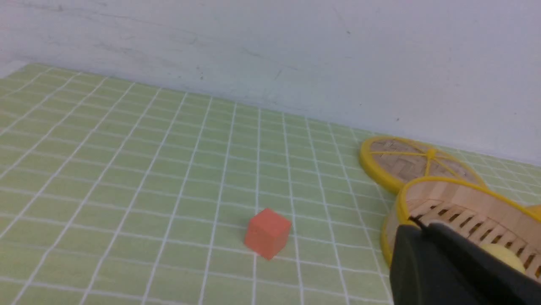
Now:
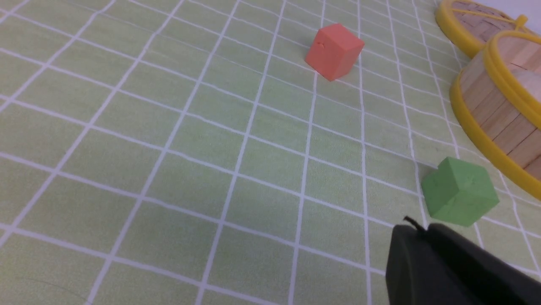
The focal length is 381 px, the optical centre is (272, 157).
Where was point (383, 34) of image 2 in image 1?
[313, 192]
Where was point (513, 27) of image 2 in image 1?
[425, 159]
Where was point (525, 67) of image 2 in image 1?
[441, 200]
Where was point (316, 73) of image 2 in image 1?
[255, 254]
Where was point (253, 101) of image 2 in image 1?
[197, 304]
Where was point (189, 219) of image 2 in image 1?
out of view
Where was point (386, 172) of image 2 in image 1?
out of view
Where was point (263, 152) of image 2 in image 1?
out of view
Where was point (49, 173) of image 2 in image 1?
out of view
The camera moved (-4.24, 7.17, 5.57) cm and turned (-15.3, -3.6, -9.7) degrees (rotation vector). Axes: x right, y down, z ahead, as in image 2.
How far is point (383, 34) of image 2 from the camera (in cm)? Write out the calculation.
Match in image 1: (313, 192)
Lens distortion: small
Without the rotation = (313, 192) rotated by (15.3, 3.6, 9.7) degrees = (340, 98)
Shift in y = 98 - 34 = 64 px
Pixels from centre = 98 - 157 = -59 px
Depth = (focal length × move down - pixels from centre × move ahead) / shift = (381 × 7.17 - (-59) × 5.57) / 64 = (2731.77 - (-328.63)) / 64 = 3060.4 / 64 = 47.8 cm
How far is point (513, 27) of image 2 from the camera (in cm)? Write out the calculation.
Match in image 1: (425, 159)
Lens distortion: small
Without the rotation = (425, 159) rotated by (15.3, 3.6, 9.7) degrees = (464, 84)
Shift in y = 84 - 27 = 57 px
Pixels from centre = 84 - 157 = -73 px
Depth = (focal length × move down - pixels from centre × move ahead) / shift = (381 × 7.17 - (-73) × 5.57) / 57 = (2731.77 - (-406.61)) / 57 = 3138.38 / 57 = 55.1 cm
